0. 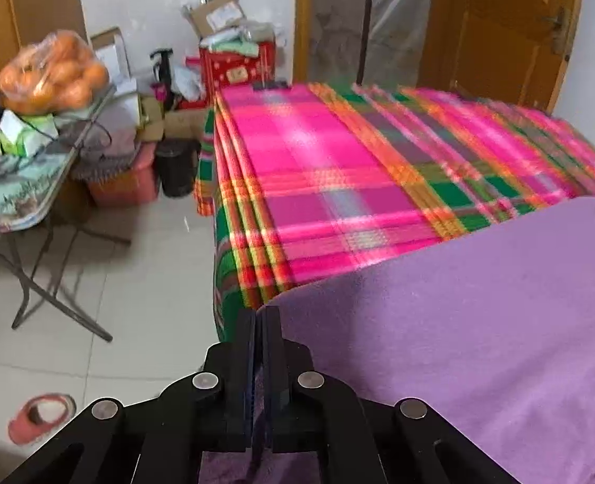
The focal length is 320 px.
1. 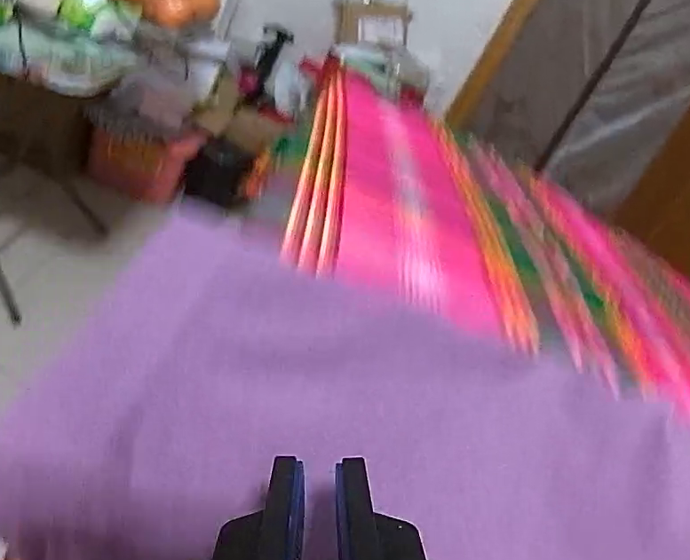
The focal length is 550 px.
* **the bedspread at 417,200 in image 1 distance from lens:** 0.419 m
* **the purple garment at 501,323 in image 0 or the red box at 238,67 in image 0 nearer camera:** the purple garment
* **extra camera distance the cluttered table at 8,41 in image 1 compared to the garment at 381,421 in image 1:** 0.476 m
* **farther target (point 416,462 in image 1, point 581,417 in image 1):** point 581,417 in image 1
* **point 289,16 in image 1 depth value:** 1.612 m
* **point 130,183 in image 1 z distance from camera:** 1.455 m
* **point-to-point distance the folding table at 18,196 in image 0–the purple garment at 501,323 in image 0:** 0.660 m
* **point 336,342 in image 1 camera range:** 0.180 m
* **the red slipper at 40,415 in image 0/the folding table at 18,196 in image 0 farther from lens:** the red slipper
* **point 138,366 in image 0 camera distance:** 0.788 m
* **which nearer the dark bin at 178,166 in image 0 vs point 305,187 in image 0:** point 305,187 in image 0
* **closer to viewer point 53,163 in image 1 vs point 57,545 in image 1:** point 57,545 in image 1
